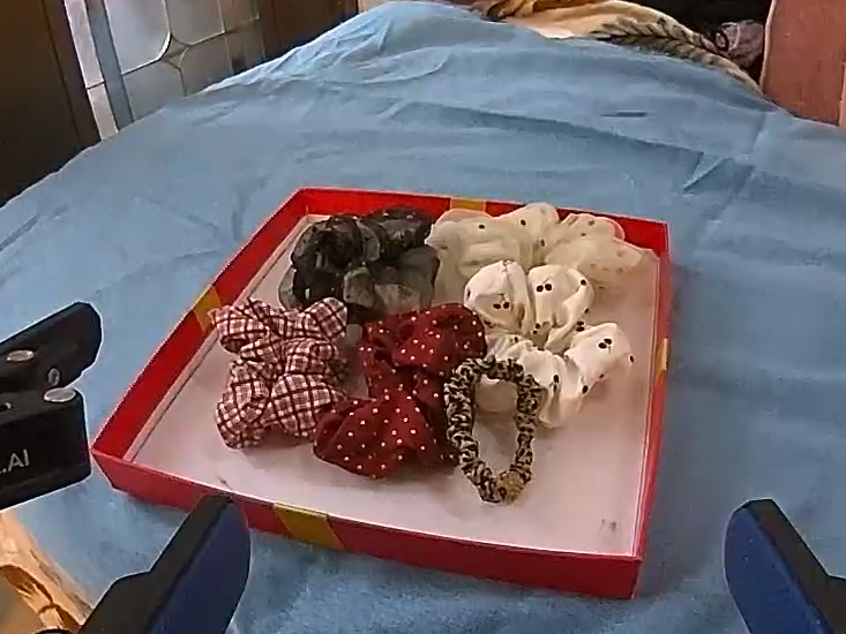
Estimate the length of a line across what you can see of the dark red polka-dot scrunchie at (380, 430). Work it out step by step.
Real size ≈ 8.9 cm
Edge pixels: (368, 478), (430, 309)
Size in pixels = sqrt((430 - 368)^2 + (478 - 309)^2) = 180 px
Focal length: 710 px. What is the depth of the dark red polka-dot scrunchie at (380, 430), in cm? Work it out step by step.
Distance from the camera = focal length * real size / size in pixels = 710 * 8.9 / 180 = 35.1 cm
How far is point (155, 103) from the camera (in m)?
1.075
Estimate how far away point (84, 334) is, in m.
0.182
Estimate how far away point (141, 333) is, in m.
0.425
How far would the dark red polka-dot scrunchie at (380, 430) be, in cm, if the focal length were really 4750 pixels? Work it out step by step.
Distance from the camera = focal length * real size / size in pixels = 4750 * 8.9 / 180 = 234.9 cm
